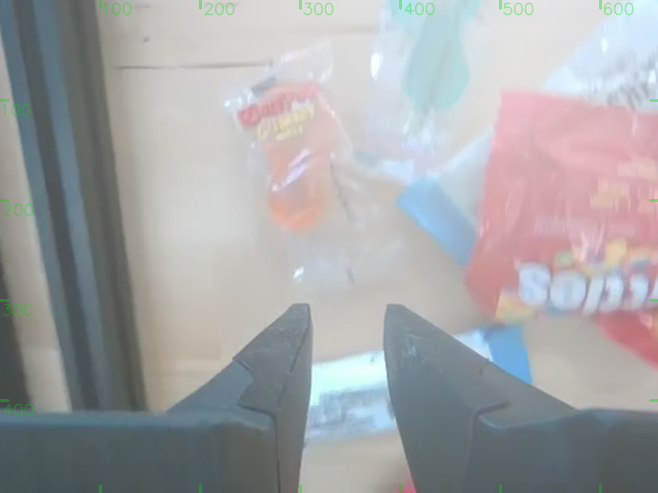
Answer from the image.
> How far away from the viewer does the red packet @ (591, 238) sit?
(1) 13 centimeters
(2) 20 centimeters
(1) 13 centimeters
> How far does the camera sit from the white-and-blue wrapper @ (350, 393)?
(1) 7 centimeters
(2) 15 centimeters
(2) 15 centimeters
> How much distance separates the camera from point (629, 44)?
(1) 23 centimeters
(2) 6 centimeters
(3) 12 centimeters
(3) 12 centimeters
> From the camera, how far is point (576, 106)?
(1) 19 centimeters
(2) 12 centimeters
(2) 12 centimeters
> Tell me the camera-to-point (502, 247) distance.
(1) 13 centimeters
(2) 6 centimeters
(1) 13 centimeters
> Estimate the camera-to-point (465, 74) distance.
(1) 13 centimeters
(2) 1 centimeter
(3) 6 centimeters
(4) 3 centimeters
(1) 13 centimeters
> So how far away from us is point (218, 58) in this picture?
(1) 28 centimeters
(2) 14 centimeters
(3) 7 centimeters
(2) 14 centimeters
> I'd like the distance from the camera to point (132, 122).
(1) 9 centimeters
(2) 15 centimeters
(2) 15 centimeters
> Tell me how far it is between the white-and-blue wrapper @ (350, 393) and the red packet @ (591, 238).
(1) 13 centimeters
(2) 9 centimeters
(2) 9 centimeters
